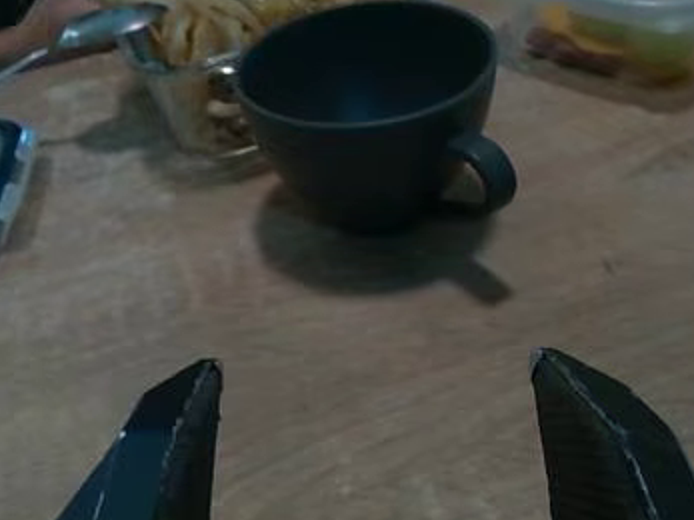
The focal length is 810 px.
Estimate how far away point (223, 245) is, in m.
0.33
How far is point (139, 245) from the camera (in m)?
0.34
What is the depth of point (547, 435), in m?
0.10
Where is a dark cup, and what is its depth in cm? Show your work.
Location: (387, 153)
Edge pixels: (257, 135), (489, 98)
Size in pixels = √((489 - 257)² + (135 - 98)²) = 235 px
Physical size ≈ 8.1 cm
Depth = focal length · physical size / size in pixels = 810 · 8.1 / 235 = 27.9 cm
